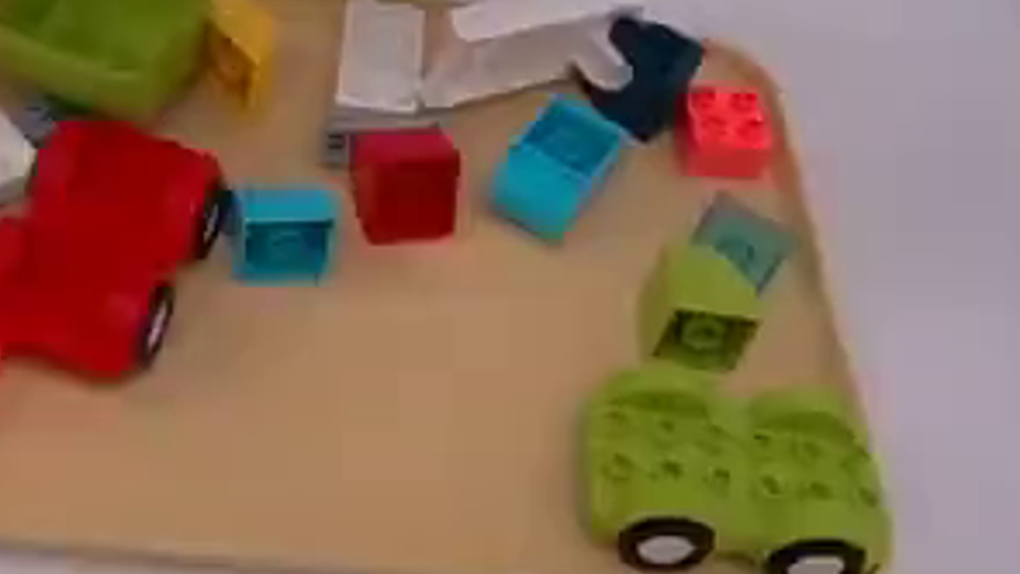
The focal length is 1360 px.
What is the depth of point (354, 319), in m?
0.461
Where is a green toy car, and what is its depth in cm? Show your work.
Position in the image: (762, 482)
Endpoints: (581, 456), (882, 501)
Size in the image = √((882 - 581)² + (501 - 456)²) = 304 px
Actual size ≈ 9.6 cm
Distance from the camera = focal length · actual size / size in the image = 1360 · 9.6 / 304 = 42.9 cm
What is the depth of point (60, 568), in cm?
38.6
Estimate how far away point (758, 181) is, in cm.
54.1
